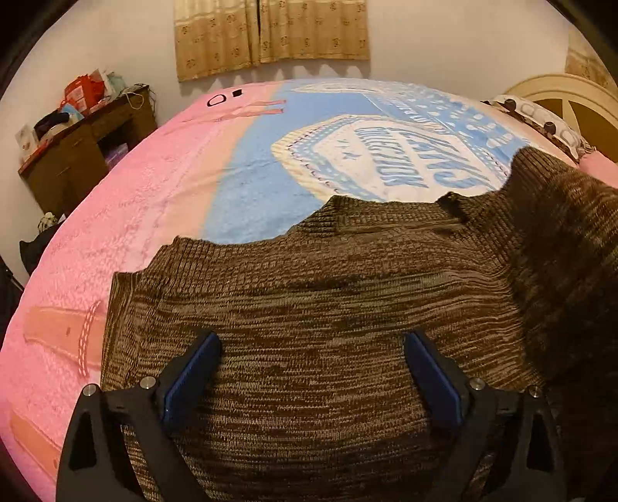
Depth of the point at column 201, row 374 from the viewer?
8.5 cm
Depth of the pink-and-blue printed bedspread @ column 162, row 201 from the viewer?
19.9 cm
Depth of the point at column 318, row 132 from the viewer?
29.8 cm
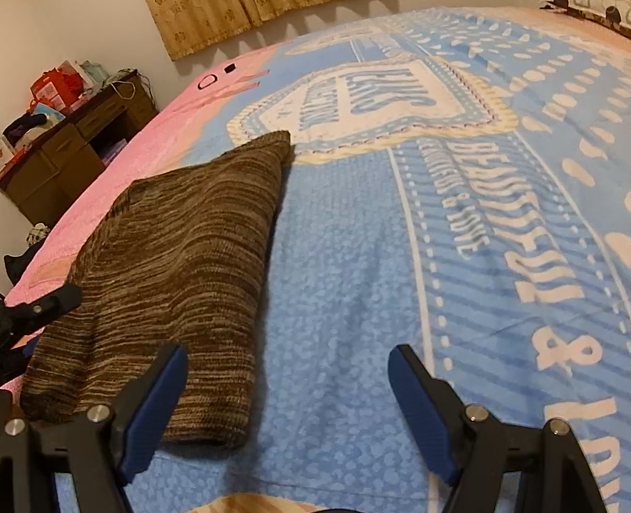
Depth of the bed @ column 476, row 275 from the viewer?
14.7 cm
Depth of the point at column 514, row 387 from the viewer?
10.3 cm
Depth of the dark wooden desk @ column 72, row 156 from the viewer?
122.2 cm
